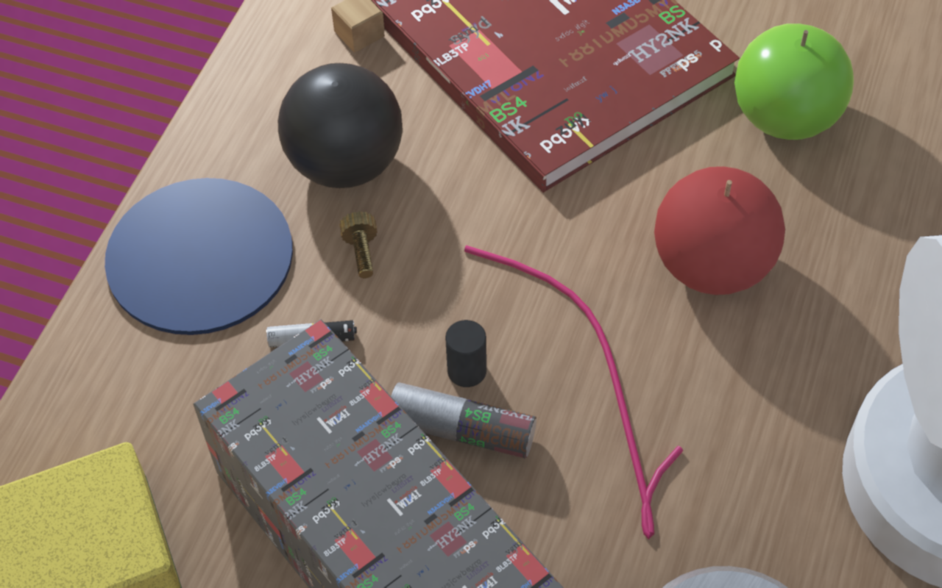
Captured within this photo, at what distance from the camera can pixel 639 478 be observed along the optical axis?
2.365 feet

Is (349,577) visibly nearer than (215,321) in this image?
Yes

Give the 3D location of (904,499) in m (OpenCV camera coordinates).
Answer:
(0.195, 0.093, 0.678)

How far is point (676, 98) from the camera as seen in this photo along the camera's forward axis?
0.844m

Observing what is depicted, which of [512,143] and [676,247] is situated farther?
[512,143]

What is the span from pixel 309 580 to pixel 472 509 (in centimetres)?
9.2

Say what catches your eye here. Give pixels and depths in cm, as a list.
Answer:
- block [358,23]: 86.3 cm
- coaster [199,256]: 79.6 cm

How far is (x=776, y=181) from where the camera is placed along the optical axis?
0.823 meters

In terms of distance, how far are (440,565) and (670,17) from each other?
15.25 inches

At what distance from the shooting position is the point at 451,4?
87.9cm

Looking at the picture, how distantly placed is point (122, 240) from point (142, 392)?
0.305 ft

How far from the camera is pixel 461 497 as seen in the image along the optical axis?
64.4cm

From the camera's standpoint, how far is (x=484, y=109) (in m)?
0.834

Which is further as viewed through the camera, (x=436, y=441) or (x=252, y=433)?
(x=436, y=441)

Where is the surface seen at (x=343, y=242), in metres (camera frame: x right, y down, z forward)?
(-0.068, -0.028, 0.805)

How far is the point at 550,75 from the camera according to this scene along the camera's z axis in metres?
0.847

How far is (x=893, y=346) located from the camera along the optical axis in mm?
763

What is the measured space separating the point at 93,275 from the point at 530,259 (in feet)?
0.757
